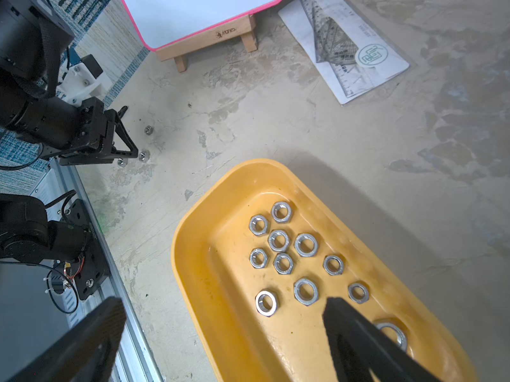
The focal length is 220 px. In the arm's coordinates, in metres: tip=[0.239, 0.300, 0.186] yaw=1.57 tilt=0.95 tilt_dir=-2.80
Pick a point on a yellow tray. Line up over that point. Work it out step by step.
Yellow tray: pixel (258, 348)
Going straight down, the gripper lands at: (291, 299)
Error right in the picture ≈ -0.040 m
Error up in the picture ≈ -0.046 m
Picture right, in the arm's axes = (cos(yaw), sin(yaw)) = (cos(1.57), sin(1.57)) = (0.001, 1.000)
Picture up, in the arm's axes = (-sin(yaw), cos(yaw)) = (-1.000, 0.001)
Move = error right * picture right + error up * picture up = -0.040 * (0.001, 1.000) + (-0.046) * (-1.000, 0.001) = (0.046, -0.040) m
Target = tip + move = (0.239, 0.300) + (0.046, -0.040) = (0.285, 0.260) m
Length of the move = sqrt(0.046^2 + (-0.040)^2) = 0.061 m
Lined up already (within 0.02 m)? 0.061 >= 0.02, so no
